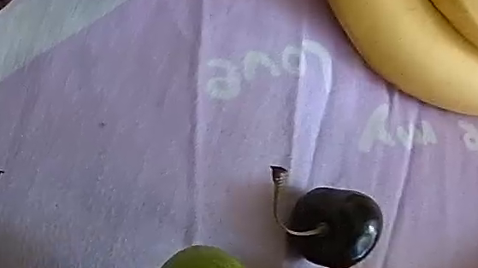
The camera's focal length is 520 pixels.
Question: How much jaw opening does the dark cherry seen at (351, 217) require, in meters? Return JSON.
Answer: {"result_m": 0.029}

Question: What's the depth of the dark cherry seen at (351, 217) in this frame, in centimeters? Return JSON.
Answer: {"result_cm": 15.6}

